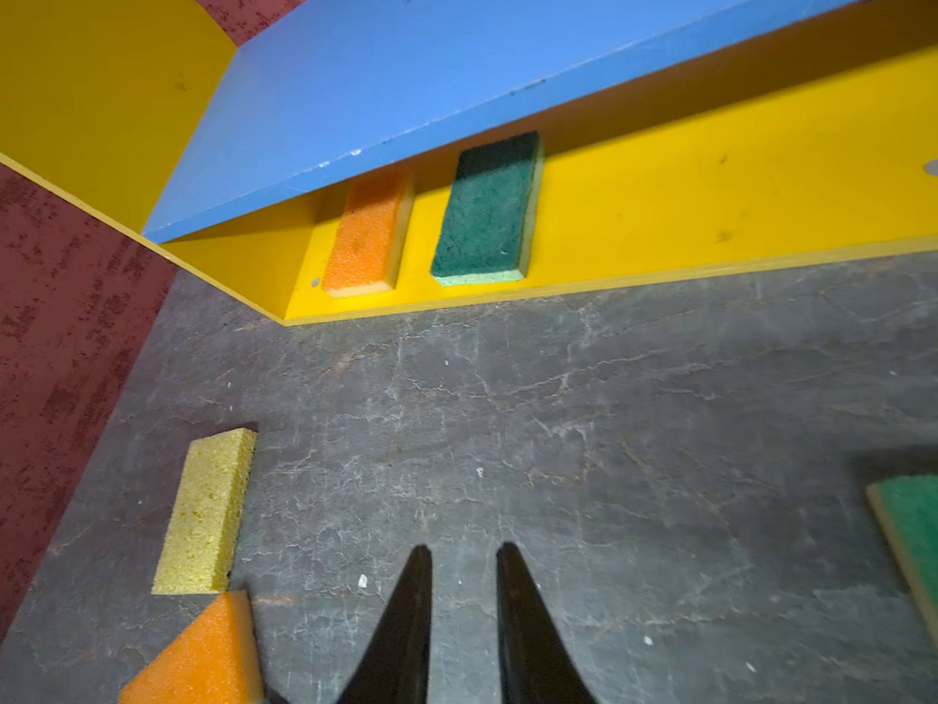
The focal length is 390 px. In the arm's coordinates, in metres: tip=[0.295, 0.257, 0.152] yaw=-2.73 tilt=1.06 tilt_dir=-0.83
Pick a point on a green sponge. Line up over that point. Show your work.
Green sponge: at (493, 199)
Spot straight below the gripper: (588, 568)
Gap right in the picture ≈ -0.023 m
Gap up in the picture ≈ 0.226 m
Picture right, in the arm's axes = (cos(yaw), sin(yaw)) = (cos(-2.73), sin(-2.73)) = (-0.916, -0.400)
Picture up, in the arm's axes = (-sin(yaw), cos(yaw)) = (0.400, -0.916)
Move = gap right · picture right + gap up · picture up = -0.023 · (-0.916, -0.400) + 0.226 · (0.400, -0.916) = (0.111, -0.198) m
New position = tip + move = (0.295, 0.257) + (0.111, -0.198) = (0.406, 0.059) m
Distance to move = √(0.111² + (-0.198)²) = 0.227 m
Lined up before the move (within 0.02 m)? 0.227 ≥ 0.02, so no
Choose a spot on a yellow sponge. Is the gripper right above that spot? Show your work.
Yellow sponge: at (196, 558)
Spot straight below the gripper: (588, 568)
Gap right in the picture ≈ -0.301 m
Gap up in the picture ≈ 0.009 m
Picture right, in the arm's axes = (cos(yaw), sin(yaw)) = (cos(-2.73), sin(-2.73)) = (-0.916, -0.400)
Picture up, in the arm's axes = (-sin(yaw), cos(yaw)) = (0.400, -0.916)
Move = gap right · picture right + gap up · picture up = -0.301 · (-0.916, -0.400) + 0.009 · (0.400, -0.916) = (0.279, 0.112) m
New position = tip + move = (0.295, 0.257) + (0.279, 0.112) = (0.574, 0.369) m
Distance to move = √(0.279² + 0.112²) = 0.301 m
Lined up (within 0.02 m)? 0.301 ≥ 0.02, so no
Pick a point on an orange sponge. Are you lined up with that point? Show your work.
Orange sponge: at (364, 260)
Spot straight below the gripper: (588, 568)
Gap right in the picture ≈ -0.143 m
Gap up in the picture ≈ 0.218 m
Picture right, in the arm's axes = (cos(yaw), sin(yaw)) = (cos(-2.73), sin(-2.73)) = (-0.916, -0.400)
Picture up, in the arm's axes = (-sin(yaw), cos(yaw)) = (0.400, -0.916)
Move = gap right · picture right + gap up · picture up = -0.143 · (-0.916, -0.400) + 0.218 · (0.400, -0.916) = (0.218, -0.142) m
New position = tip + move = (0.295, 0.257) + (0.218, -0.142) = (0.513, 0.115) m
Distance to move = √(0.218² + (-0.142)²) = 0.260 m
Lined up (within 0.02 m)? 0.260 ≥ 0.02, so no
